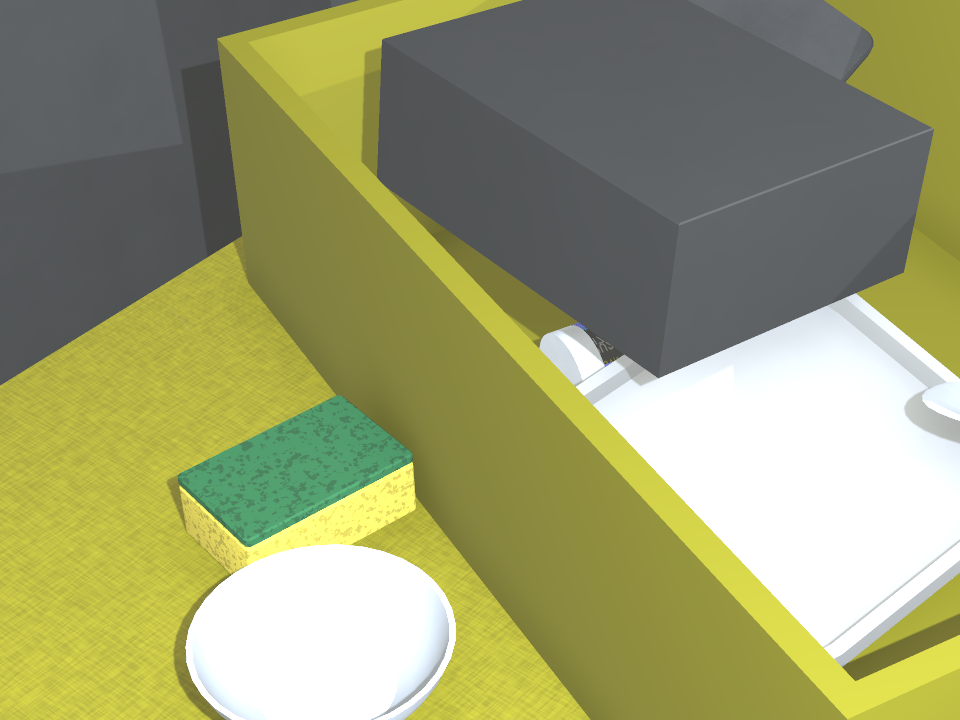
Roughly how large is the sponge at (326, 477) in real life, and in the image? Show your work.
Physical span ≈ 11.6 cm
Opposite edges: (198, 541), (399, 442)
Span in the image = sqrt((399 - 198)^2 + (541 - 442)^2) = 224 px
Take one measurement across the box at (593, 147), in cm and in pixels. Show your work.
Physical span ≈ 29.3 cm
Opposite edges: (384, 38), (864, 289)
Span in the image = sqrt((864 - 384)^2 + (289 - 38)^2) = 542 px
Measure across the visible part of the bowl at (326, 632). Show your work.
Physical span ≈ 12.6 cm
Opposite edges: (188, 632), (455, 632)
Span in the image = 455 - 188 = 267 px
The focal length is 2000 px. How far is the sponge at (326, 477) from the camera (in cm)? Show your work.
Depth = focal length * physical span / span in the image = 2000 * 11.6 / 224 = 103.6 cm
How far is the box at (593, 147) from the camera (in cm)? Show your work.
Depth = focal length * physical span / span in the image = 2000 * 29.3 / 542 = 108.1 cm
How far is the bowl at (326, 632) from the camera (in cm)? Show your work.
Depth = focal length * physical span / span in the image = 2000 * 12.6 / 267 = 94.4 cm
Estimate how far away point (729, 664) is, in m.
0.786
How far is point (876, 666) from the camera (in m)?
0.961
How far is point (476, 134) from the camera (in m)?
1.051
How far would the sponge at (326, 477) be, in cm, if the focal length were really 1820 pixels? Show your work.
Depth = focal length * physical span / span in the image = 1820 * 11.6 / 224 = 94.2 cm
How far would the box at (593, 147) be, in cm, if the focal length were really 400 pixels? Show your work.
Depth = focal length * physical span / span in the image = 400 * 29.3 / 542 = 21.6 cm
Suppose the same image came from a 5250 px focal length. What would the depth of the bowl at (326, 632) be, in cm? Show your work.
Depth = focal length * physical span / span in the image = 5250 * 12.6 / 267 = 247.8 cm
